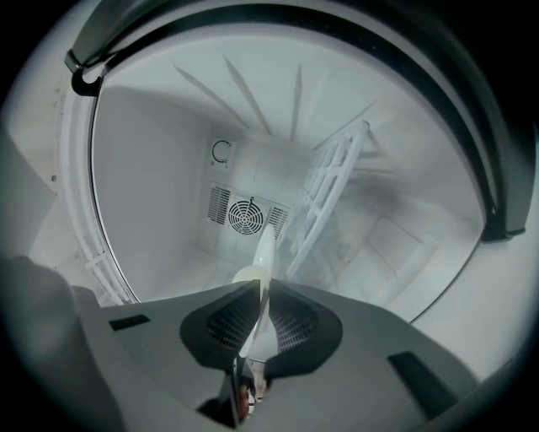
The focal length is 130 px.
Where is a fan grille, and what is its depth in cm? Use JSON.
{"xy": [246, 218], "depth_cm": 27.4}
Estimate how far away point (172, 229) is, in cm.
23.4
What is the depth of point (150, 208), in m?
0.165
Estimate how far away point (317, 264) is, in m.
0.301
